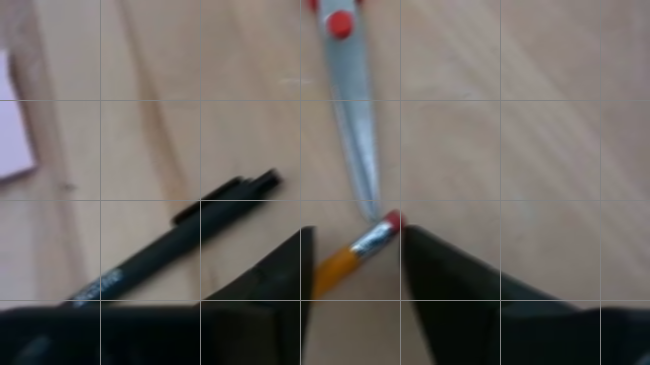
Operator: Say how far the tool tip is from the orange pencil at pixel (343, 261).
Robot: 1.3 cm
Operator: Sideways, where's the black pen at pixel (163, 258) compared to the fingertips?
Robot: left by 6.3 cm
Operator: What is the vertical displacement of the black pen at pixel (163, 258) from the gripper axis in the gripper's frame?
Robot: down by 0.3 cm
